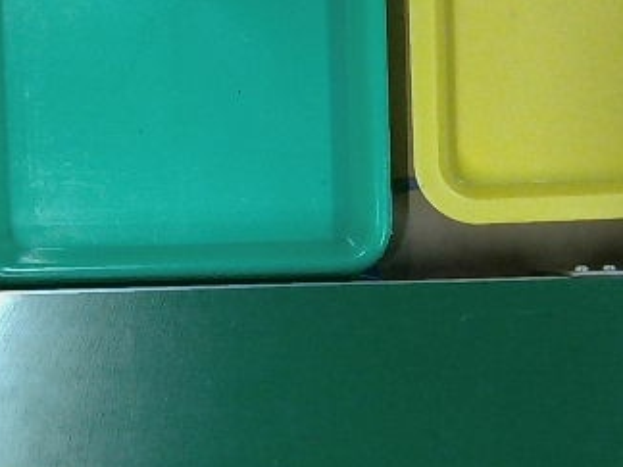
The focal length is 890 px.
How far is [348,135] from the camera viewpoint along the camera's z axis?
0.540 meters

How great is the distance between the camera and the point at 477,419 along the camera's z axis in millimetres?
477

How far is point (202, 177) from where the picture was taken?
0.544m

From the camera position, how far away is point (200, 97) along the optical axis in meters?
0.543

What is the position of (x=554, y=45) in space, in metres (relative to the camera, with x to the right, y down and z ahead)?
(0.145, -0.112, 0.543)

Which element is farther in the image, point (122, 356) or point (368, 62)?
point (368, 62)

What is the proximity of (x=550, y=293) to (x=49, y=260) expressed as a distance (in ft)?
0.958

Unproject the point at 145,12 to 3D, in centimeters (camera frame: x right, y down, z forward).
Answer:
(-10.0, -13.3, 54.3)

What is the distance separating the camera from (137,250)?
53.8cm

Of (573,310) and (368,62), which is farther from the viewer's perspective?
(368,62)

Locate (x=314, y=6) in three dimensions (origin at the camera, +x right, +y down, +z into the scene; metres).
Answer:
(0.002, -0.136, 0.542)

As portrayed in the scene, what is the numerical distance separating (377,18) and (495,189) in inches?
4.81

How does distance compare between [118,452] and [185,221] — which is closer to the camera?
[118,452]

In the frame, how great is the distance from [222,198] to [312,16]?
0.400ft

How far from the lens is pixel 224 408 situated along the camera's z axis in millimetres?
477

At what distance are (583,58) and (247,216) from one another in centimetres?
22.2

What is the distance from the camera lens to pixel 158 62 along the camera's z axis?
543mm

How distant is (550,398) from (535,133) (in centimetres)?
16.3

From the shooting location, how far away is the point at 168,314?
1.565ft

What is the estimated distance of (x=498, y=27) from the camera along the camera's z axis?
1.779ft

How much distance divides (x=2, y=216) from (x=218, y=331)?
16.2 centimetres
